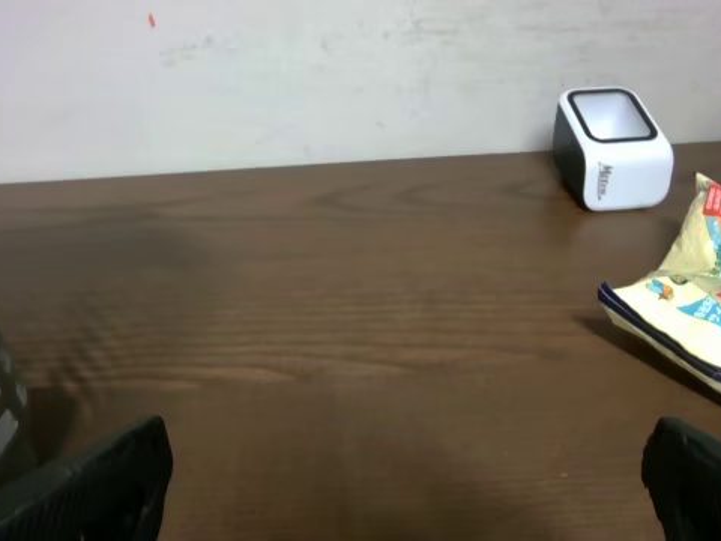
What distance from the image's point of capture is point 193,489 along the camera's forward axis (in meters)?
0.26

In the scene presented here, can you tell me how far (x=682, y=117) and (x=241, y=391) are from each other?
0.60m

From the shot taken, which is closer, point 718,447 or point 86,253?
point 718,447

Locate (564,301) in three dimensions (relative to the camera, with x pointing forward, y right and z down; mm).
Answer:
(359, 155, 23)

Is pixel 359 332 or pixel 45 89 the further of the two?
pixel 45 89

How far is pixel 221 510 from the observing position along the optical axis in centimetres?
25.1

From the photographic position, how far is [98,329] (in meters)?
0.37

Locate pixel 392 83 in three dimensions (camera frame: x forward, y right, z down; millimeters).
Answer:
(545, 38, -210)

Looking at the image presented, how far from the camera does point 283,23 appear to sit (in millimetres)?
511

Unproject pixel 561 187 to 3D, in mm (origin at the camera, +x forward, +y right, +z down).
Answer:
(508, 217, -90)

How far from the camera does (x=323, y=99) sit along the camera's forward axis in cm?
55.5

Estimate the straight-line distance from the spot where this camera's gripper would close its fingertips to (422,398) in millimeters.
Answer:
209

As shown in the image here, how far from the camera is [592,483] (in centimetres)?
24.1

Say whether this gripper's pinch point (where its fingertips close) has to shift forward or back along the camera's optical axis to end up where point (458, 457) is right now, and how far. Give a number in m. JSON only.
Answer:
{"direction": "forward", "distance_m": 0.167}

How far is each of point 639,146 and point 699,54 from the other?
0.21 meters

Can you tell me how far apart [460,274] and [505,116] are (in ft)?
0.88

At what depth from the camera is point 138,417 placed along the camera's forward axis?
0.30m

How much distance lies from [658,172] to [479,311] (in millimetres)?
239

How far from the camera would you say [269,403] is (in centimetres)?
30.4

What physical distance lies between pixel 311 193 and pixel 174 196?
0.15 meters

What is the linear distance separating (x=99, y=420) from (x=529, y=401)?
0.26 m

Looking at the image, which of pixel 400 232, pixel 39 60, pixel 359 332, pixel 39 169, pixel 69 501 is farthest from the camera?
pixel 39 169

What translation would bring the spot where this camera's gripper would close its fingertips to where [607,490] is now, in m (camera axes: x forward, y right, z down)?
(0.142, 0.119, 0.079)

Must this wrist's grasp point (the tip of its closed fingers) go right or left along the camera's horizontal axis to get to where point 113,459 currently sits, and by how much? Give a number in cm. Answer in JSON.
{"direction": "left", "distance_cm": 4.6}

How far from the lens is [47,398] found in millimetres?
322

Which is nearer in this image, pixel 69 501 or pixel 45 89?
pixel 69 501

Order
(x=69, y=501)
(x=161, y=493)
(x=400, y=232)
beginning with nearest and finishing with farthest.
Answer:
1. (x=69, y=501)
2. (x=161, y=493)
3. (x=400, y=232)
